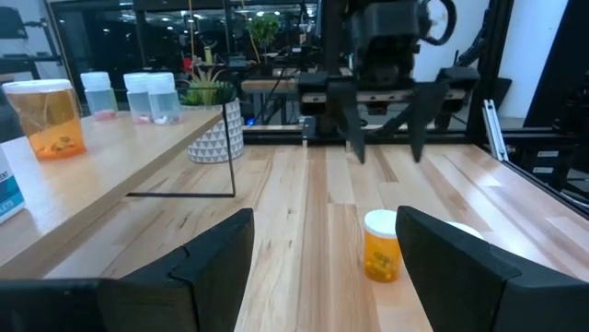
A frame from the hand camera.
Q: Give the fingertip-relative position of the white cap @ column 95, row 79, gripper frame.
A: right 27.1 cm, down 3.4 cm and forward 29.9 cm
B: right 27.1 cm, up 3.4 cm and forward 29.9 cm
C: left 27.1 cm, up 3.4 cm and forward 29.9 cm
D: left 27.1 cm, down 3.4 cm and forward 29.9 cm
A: C
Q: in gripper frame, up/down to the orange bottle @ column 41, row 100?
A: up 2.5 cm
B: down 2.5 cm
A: A
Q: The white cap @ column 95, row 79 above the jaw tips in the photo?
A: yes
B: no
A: A
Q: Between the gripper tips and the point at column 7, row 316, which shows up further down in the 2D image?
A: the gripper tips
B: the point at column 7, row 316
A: B
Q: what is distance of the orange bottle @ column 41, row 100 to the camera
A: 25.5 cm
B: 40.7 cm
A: A
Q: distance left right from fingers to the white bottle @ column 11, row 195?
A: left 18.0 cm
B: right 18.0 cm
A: A
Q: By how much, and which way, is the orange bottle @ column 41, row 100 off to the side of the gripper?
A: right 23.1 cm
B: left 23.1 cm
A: B
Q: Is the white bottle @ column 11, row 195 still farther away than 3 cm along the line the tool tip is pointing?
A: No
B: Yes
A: B
